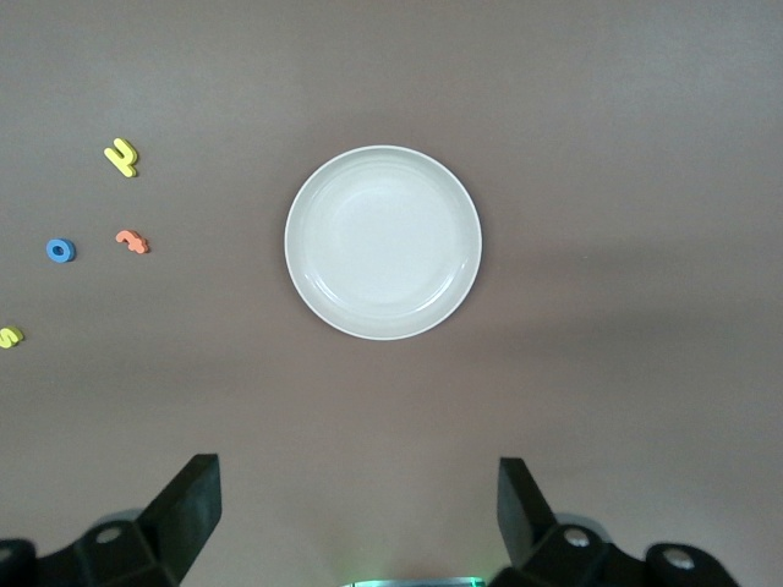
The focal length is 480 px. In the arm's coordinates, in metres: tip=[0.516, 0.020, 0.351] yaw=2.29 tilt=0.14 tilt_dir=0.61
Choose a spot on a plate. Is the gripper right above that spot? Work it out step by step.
Plate: at (384, 229)
Going straight down, the gripper lands at: (385, 269)
Error right in the picture ~ 0.000 m
Error up in the picture ~ 0.044 m
Picture right, in the arm's axes = (cos(yaw), sin(yaw)) = (cos(2.29), sin(2.29)) = (-0.659, 0.752)
Picture up, in the arm's axes = (-sin(yaw), cos(yaw)) = (-0.752, -0.659)
Move = error right * picture right + error up * picture up = 0.000 * (-0.659, 0.752) + 0.044 * (-0.752, -0.659) = (-0.033, -0.029) m
New position = tip + move = (0.516, 0.020) + (-0.033, -0.029) = (0.483, -0.009) m
Length of the move = sqrt((-0.033)**2 + (-0.029)**2) = 0.044 m
Lined up (within 0.02 m)? 0.044 >= 0.02, so no
